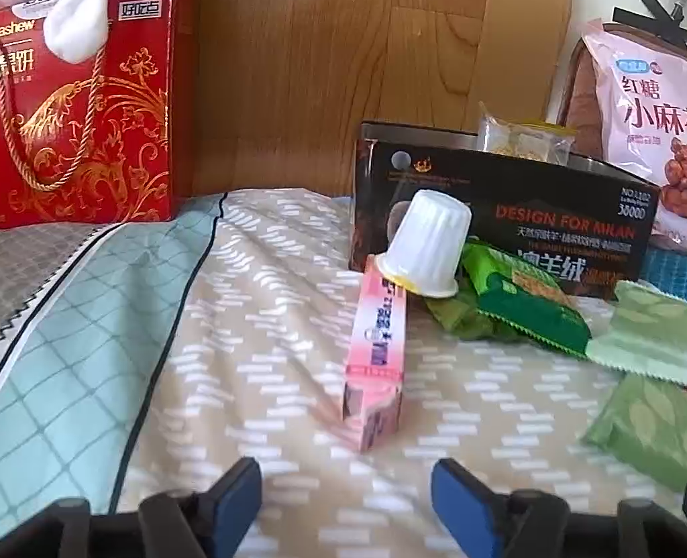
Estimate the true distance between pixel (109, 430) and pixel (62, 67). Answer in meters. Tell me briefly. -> roughly 0.307 m
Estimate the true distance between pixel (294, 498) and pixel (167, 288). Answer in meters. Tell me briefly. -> roughly 0.162 m
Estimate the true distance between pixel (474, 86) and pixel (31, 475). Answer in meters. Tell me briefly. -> roughly 0.483 m
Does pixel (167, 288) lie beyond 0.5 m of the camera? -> no
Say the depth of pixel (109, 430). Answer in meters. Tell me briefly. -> That's 0.155 m.
